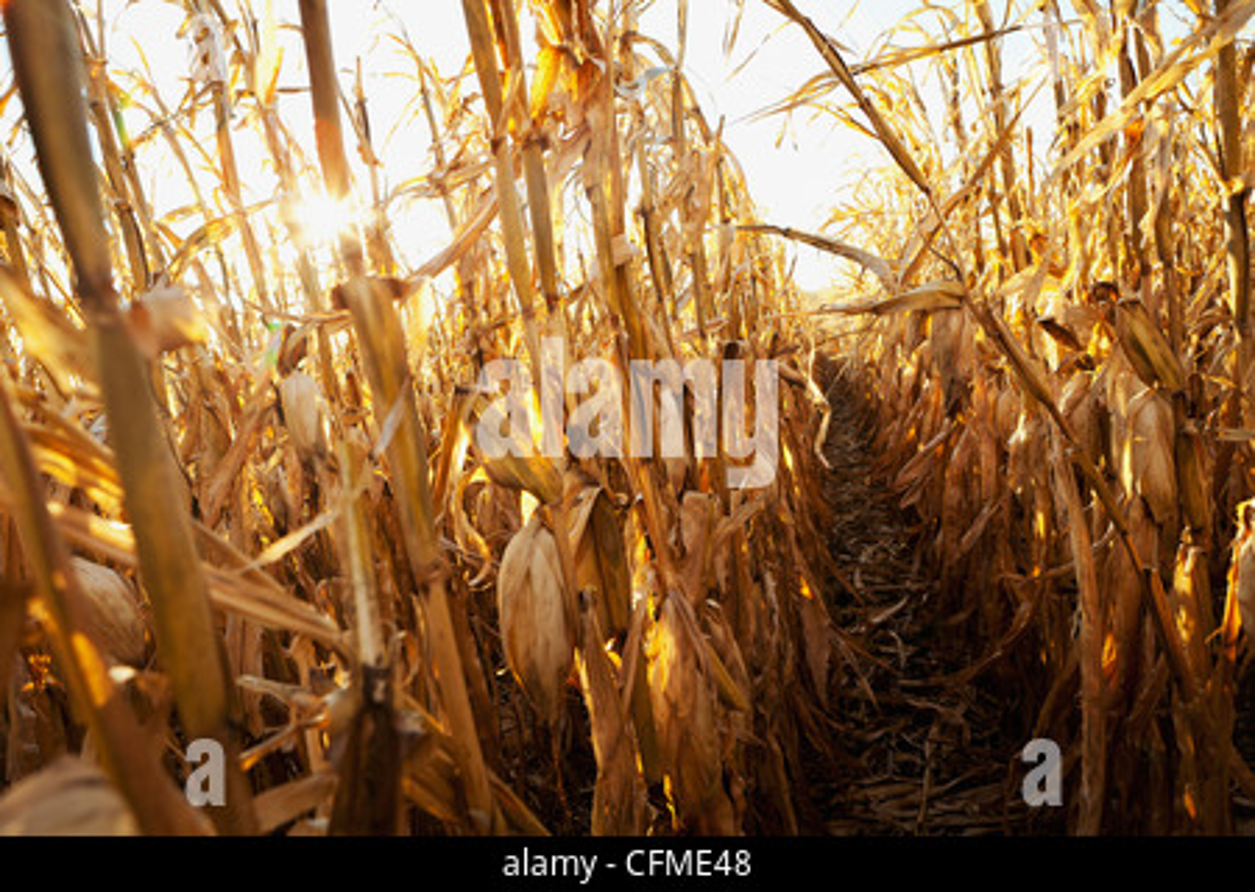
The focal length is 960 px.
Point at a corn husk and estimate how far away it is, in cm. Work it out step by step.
Location: (684, 712)
Edge pixels: (670, 597), (698, 820)
Apparent span = √((698 - 670)² + (820 - 597)²) = 225 px
Actual span ≈ 24.0 cm
Distance from the camera = focal length · actual span / apparent span = 960 · 24.0 / 225 = 102.4 cm
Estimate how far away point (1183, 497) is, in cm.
108.9
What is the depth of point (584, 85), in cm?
94.7
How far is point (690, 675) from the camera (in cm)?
102.5
